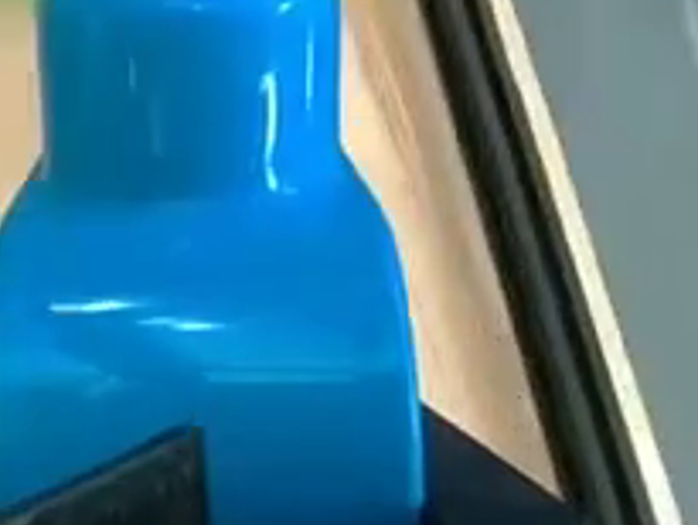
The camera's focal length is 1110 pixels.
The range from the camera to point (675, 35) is 1.771 m.
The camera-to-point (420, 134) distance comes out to 0.418 m.
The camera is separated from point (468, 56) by 0.431 m.
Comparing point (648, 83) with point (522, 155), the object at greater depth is point (648, 83).
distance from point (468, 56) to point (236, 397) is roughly 0.364 m
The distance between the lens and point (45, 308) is 0.084 m.
